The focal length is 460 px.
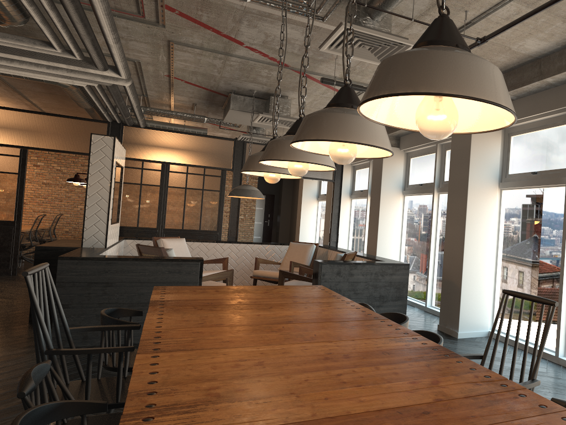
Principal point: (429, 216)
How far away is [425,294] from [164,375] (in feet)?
19.8

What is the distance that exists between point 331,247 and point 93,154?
3.98 meters

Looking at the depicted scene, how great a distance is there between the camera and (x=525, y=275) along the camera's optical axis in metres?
5.34

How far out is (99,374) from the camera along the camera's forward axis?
223 centimetres

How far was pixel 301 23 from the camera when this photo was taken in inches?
167

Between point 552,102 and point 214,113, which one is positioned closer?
point 552,102

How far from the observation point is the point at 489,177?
5696 millimetres

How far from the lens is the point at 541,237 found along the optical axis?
5153 millimetres

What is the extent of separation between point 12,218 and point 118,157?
4173 millimetres

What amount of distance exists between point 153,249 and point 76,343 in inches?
45.9

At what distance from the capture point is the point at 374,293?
18.4ft

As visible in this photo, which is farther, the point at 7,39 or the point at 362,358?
the point at 7,39

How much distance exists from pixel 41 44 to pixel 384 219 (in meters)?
5.01

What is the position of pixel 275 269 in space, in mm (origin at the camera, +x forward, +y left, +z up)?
(8380, 2791, -948)

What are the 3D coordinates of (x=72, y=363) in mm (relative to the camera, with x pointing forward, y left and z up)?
(3776, 2921, -1199)

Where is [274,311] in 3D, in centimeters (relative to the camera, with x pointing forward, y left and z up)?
(253, 84, -52)

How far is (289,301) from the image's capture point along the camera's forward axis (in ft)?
9.38

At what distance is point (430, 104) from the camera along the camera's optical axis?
1.01 metres

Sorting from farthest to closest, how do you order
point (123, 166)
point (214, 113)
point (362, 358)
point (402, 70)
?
point (214, 113)
point (123, 166)
point (362, 358)
point (402, 70)

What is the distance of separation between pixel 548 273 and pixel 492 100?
436 cm

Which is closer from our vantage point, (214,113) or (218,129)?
(214,113)

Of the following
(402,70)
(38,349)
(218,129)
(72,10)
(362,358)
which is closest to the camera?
(402,70)

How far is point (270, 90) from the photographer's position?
21.5 feet
